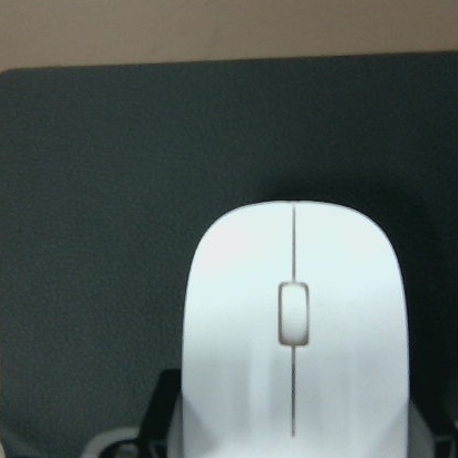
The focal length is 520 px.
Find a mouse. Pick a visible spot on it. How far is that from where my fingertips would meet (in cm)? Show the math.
Where the fingertips would meet: at (286, 393), depth ≈ 16.0 cm
Mouse: at (296, 357), depth ≈ 13.5 cm
Forward = object depth - fingertip depth = 13.5 - 16.0 = -2.5 cm
Right of the fingertips ≈ 0.1 cm
Down from the fingertips ≈ -1.8 cm
Distance = √(forward² + right² + down²) = √((-2.5)² + 0.1² + (-1.8)²) = 3.1 cm
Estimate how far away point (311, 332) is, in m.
0.136
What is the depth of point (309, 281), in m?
0.137
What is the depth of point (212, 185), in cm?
16.1
